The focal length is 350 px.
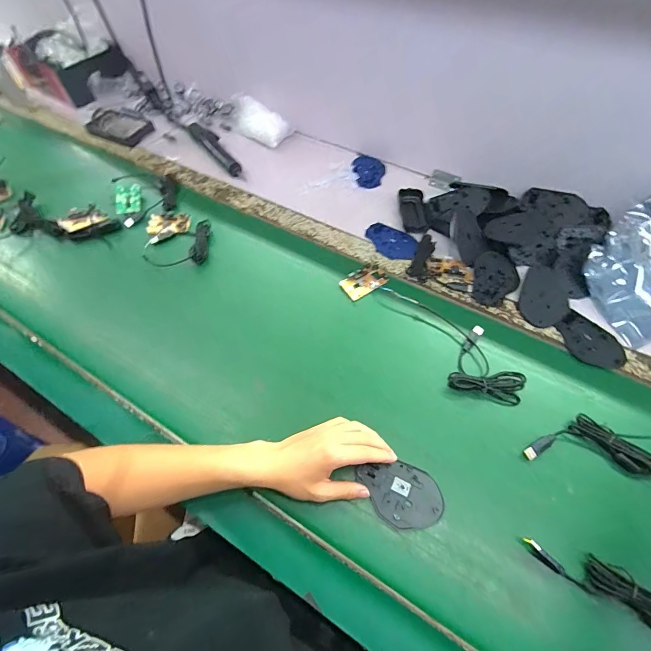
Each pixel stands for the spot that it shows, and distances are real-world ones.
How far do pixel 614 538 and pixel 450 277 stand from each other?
40.7 cm

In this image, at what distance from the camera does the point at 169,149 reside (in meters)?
0.850

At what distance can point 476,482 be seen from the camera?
0.442m

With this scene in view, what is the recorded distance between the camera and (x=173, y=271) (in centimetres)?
69.5

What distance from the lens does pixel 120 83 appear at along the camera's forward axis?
99.8 cm

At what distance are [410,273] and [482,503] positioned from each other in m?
0.365

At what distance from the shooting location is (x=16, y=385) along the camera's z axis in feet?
4.988

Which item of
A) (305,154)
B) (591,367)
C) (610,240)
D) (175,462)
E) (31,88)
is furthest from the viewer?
(31,88)

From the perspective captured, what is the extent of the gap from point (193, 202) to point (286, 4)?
2.003ft

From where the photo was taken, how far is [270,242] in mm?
681

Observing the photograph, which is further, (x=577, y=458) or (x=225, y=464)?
(x=577, y=458)

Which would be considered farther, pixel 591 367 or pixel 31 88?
pixel 31 88

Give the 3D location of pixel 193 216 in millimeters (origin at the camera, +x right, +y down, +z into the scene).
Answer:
(-268, -220, 702)

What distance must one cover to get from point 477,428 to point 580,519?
14.5cm

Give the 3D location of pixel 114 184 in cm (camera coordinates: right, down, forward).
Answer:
(-46.6, -31.1, 76.5)

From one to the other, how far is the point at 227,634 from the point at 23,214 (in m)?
0.855

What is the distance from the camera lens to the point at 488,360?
522mm

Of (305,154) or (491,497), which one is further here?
(305,154)

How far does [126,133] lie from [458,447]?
3.296 ft

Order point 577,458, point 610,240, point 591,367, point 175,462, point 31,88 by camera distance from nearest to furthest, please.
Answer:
point 175,462, point 577,458, point 591,367, point 610,240, point 31,88

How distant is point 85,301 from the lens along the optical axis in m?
0.711

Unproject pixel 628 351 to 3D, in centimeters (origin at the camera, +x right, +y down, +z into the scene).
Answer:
(47.0, 4.0, 53.6)

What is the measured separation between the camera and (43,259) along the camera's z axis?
687 mm
